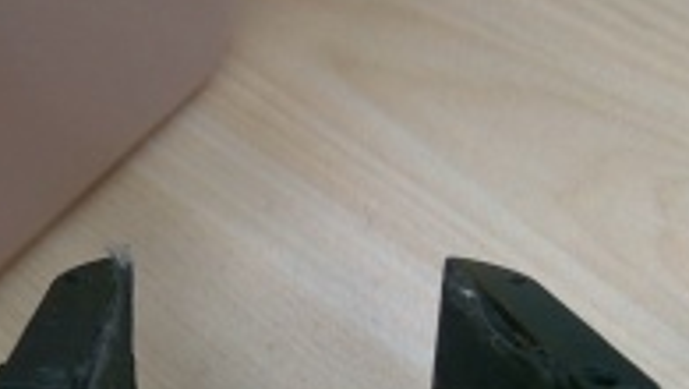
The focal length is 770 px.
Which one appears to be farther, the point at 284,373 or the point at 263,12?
the point at 263,12

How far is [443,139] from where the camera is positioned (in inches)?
6.93

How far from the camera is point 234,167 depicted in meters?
0.164

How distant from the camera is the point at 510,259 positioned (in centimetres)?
16.2

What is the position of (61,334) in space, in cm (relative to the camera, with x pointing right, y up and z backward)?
(-2.9, -1.4, -7.6)

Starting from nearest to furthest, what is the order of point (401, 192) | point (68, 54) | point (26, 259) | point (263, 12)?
point (68, 54), point (26, 259), point (401, 192), point (263, 12)

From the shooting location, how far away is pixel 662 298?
16.3cm

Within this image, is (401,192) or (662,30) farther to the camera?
(662,30)

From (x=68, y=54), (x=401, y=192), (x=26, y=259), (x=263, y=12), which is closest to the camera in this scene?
(x=68, y=54)

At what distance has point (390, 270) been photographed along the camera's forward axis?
0.156 metres

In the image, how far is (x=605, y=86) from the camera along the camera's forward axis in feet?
0.628

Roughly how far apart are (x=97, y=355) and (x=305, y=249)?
3.30 inches

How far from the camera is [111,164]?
0.155m

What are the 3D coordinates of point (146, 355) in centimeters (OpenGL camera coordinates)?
(-3.7, -3.0, -13.8)

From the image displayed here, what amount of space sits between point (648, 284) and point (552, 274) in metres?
0.019

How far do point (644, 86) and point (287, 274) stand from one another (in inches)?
3.85

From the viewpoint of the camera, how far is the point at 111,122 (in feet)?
0.483

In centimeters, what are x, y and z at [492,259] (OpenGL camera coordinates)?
(2.9, -1.4, -16.1)

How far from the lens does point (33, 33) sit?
0.114 meters

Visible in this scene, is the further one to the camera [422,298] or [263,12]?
[263,12]

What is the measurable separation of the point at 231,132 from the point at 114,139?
0.027m

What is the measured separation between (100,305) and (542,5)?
15.3 cm
